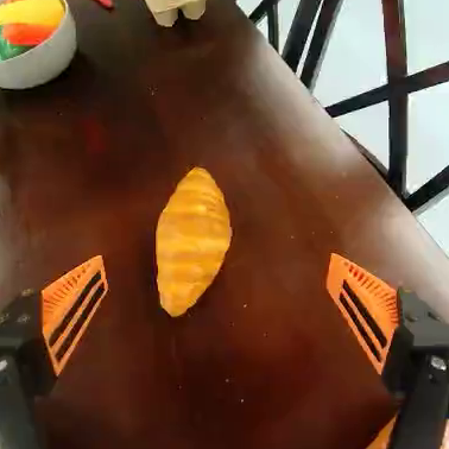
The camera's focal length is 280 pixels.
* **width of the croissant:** 0.066 m
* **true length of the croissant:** 0.125 m
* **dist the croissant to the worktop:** 0.192 m
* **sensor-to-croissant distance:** 0.241 m
